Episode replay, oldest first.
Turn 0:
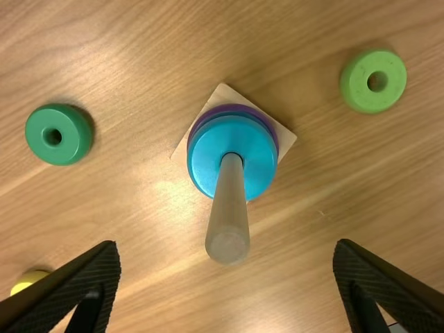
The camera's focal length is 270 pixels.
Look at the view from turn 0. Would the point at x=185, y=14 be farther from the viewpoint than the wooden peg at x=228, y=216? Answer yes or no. Yes.
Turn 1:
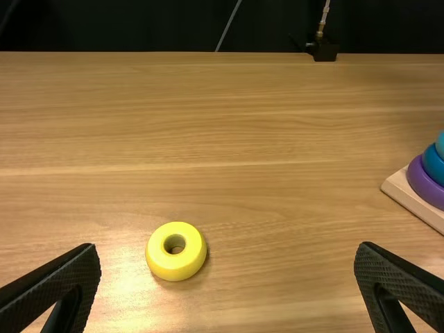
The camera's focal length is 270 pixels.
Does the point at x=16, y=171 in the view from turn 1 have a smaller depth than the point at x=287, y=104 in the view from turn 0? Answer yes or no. No.
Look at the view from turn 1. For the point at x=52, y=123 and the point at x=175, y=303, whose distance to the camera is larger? The point at x=52, y=123.
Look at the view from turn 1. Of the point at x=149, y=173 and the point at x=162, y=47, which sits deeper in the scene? The point at x=162, y=47.
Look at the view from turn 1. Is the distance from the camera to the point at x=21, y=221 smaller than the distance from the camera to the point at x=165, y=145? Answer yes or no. Yes.
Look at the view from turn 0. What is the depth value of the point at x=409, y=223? 0.280 meters.
